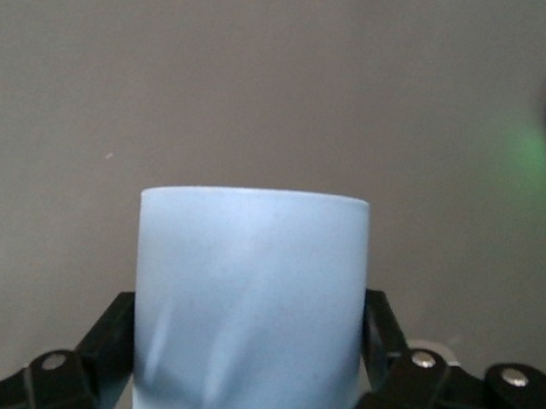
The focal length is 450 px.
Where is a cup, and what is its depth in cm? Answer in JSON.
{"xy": [251, 275], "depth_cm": 10.9}
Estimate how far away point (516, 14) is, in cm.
53.1
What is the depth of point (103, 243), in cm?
57.8
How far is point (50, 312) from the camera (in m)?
0.596
